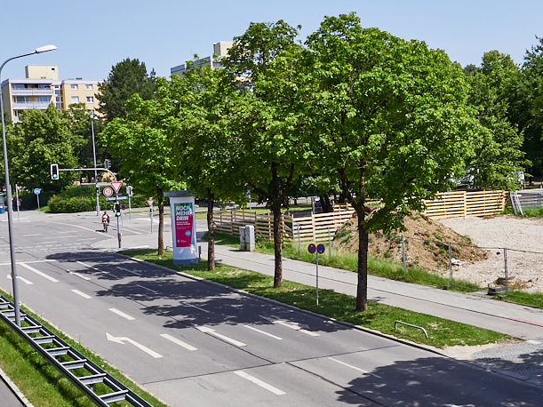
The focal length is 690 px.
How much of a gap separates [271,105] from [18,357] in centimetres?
1314

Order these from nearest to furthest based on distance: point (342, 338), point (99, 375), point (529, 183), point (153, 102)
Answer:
1. point (99, 375)
2. point (342, 338)
3. point (153, 102)
4. point (529, 183)

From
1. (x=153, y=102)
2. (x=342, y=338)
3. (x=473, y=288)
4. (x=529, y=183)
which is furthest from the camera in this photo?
(x=529, y=183)

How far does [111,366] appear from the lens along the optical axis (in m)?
18.6

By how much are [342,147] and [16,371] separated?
11.6m

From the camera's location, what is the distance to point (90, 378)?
51.4ft

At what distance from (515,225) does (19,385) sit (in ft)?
132

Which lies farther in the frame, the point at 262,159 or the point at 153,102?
the point at 153,102

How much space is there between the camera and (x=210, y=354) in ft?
64.6

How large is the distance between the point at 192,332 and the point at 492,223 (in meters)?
34.7

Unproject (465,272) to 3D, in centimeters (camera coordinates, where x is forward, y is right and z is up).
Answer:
(3275, 948, -336)

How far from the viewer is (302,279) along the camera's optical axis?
31351 mm

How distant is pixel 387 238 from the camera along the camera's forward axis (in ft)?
122

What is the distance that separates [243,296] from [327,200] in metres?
20.4

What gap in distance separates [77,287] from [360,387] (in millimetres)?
18866

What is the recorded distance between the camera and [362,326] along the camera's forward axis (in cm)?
2213

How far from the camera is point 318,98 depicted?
22.3m

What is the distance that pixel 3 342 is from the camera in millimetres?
21349

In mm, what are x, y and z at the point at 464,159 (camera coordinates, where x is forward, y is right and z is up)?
(22058, 6297, 1443)

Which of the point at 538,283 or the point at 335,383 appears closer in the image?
the point at 335,383

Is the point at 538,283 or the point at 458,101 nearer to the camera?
the point at 458,101

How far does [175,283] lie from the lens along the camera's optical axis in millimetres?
31897

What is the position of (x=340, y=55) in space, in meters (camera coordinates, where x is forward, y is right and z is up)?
(23.20, 2.34, 4.94)
